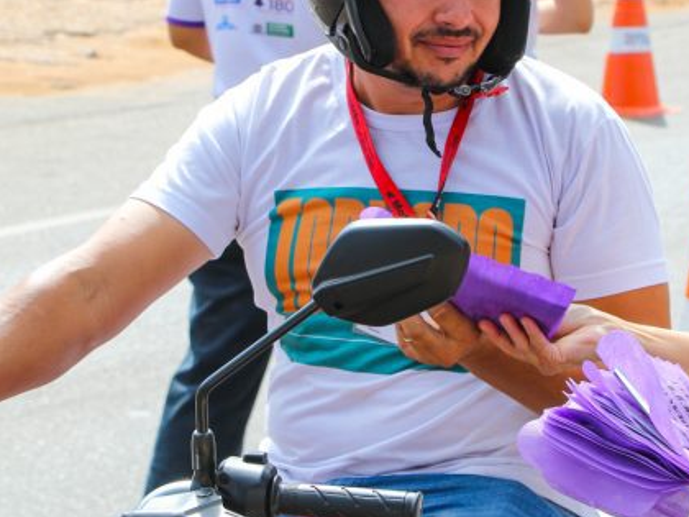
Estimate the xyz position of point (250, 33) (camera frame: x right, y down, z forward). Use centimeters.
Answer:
(-24, -58, 452)

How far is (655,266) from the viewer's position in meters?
2.79

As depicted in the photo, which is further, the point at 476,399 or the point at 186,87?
the point at 186,87

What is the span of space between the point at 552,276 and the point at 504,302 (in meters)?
0.35

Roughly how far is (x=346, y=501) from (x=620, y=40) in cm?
775

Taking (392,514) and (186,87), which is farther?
(186,87)

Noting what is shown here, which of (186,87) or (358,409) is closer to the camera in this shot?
(358,409)

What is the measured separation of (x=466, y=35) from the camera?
2761mm

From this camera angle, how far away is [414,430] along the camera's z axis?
2.72m

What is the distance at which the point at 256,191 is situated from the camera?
2872mm

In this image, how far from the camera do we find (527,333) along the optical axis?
8.18ft

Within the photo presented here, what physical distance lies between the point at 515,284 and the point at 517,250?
0.31m

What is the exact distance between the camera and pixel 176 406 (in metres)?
4.32

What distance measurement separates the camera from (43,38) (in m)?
11.2

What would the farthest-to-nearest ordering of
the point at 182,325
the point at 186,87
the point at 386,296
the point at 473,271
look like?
1. the point at 186,87
2. the point at 182,325
3. the point at 473,271
4. the point at 386,296

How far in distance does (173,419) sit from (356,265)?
2429 mm

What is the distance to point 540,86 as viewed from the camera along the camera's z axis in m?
2.87

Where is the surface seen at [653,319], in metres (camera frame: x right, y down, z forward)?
(0.50, 0.10, 2.79)

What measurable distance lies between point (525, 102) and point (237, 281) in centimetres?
159

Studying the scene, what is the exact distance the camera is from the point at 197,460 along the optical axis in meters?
2.05

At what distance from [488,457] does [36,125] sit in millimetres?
6812

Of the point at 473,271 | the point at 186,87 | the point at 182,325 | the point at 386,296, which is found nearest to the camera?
the point at 386,296

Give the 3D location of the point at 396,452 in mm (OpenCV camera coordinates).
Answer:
(81, 302, 2728)
